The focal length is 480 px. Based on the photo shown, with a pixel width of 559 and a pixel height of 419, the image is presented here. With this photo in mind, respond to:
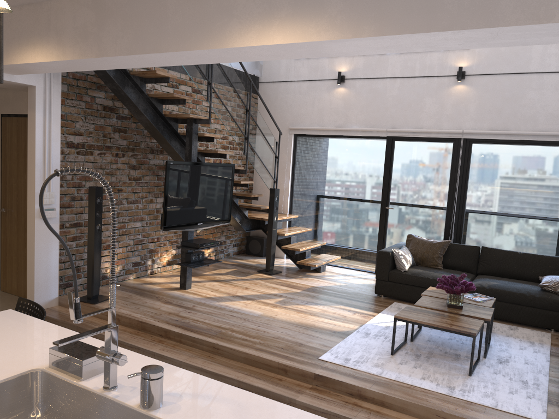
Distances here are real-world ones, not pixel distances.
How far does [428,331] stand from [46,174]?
413 cm

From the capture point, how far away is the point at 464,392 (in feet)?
11.5

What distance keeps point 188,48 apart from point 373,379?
2669mm

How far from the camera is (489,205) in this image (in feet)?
21.2

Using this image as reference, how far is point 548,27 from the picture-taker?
2.08 metres

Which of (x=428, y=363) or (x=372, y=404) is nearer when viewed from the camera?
(x=372, y=404)

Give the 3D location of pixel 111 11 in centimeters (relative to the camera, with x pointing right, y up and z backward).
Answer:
(-115, 141, -331)

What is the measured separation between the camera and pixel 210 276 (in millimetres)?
6445

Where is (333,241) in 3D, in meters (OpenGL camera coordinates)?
(0.85, -0.38, -7.60)

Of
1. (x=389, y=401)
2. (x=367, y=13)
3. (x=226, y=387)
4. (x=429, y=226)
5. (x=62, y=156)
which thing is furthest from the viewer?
(x=429, y=226)

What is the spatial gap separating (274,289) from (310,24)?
3.93 meters

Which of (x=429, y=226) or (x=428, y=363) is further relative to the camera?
(x=429, y=226)

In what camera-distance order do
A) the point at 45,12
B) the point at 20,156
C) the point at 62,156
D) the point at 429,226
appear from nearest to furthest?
1. the point at 45,12
2. the point at 62,156
3. the point at 20,156
4. the point at 429,226

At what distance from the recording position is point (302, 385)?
3677 millimetres

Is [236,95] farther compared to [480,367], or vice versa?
[236,95]

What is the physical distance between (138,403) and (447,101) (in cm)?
602

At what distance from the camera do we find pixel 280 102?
7.84m

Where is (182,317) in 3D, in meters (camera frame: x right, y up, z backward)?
(-0.95, -0.99, -4.76)

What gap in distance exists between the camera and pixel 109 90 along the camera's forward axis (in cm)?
545

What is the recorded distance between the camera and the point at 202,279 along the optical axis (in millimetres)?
6304

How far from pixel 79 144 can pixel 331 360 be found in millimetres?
3454

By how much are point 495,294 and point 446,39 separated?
3.70 m

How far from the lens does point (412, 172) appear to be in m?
6.94
